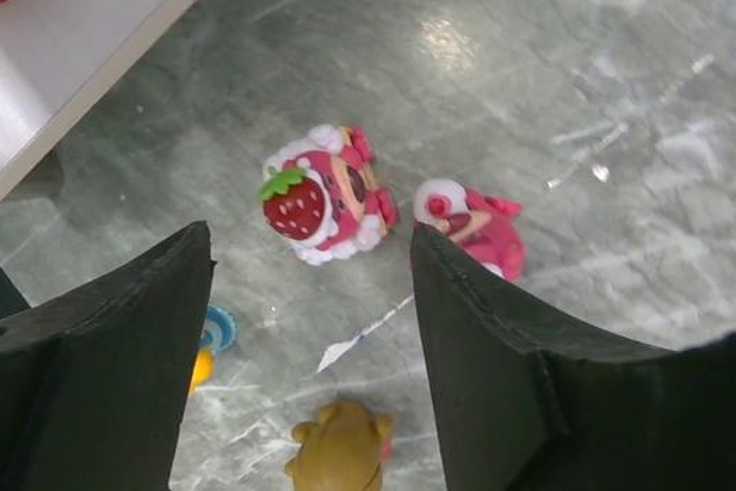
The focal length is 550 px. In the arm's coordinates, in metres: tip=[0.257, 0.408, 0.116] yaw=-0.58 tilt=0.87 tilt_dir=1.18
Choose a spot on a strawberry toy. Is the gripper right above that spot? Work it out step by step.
Strawberry toy: at (321, 195)
Spot straight below the gripper: (345, 216)
Offset right in the image ≈ -0.005 m
Offset up in the image ≈ 0.008 m
Image right, in the arm's axes = (cos(yaw), sin(yaw)) = (cos(-0.58), sin(-0.58)) = (0.836, -0.548)
Image up, in the arm's axes = (-sin(yaw), cos(yaw)) = (0.548, 0.836)
Move = offset right × image right + offset up × image up = -0.005 × (0.836, -0.548) + 0.008 × (0.548, 0.836) = (0.000, 0.009) m
New position = tip + move = (0.257, 0.408) + (0.000, 0.009) = (0.257, 0.417) m
Length of the move = √(0.000² + 0.009²) = 0.009 m
Lined up (within 0.02 m)? 0.009 < 0.02, so yes
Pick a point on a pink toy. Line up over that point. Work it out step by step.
Pink toy: at (466, 220)
Spot straight below the gripper: (345, 216)
Offset right in the image ≈ 0.043 m
Offset up in the image ≈ -0.002 m
Image right, in the arm's axes = (cos(yaw), sin(yaw)) = (cos(-0.58), sin(-0.58)) = (0.836, -0.548)
Image up, in the arm's axes = (-sin(yaw), cos(yaw)) = (0.548, 0.836)
Move = offset right × image right + offset up × image up = 0.043 × (0.836, -0.548) + (-0.002) × (0.548, 0.836) = (0.035, -0.025) m
New position = tip + move = (0.257, 0.408) + (0.035, -0.025) = (0.292, 0.383) m
Length of the move = √(0.035² + (-0.025)²) = 0.043 m
Lined up to begin with (within 0.02 m)? 0.043 ≥ 0.02, so no
